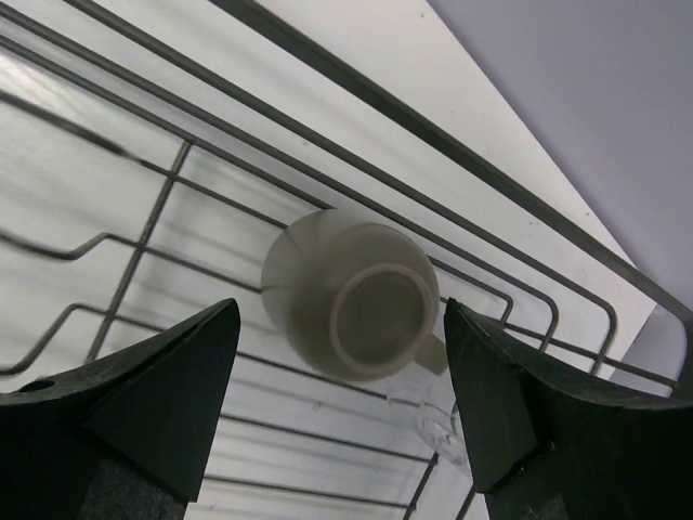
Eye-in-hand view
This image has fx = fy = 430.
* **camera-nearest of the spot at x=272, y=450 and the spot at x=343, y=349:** spot at x=343, y=349
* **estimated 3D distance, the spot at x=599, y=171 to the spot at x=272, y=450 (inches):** 10.5
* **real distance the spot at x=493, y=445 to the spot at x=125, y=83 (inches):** 7.2
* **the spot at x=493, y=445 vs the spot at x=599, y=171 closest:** spot at x=493, y=445
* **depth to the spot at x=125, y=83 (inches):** 6.7
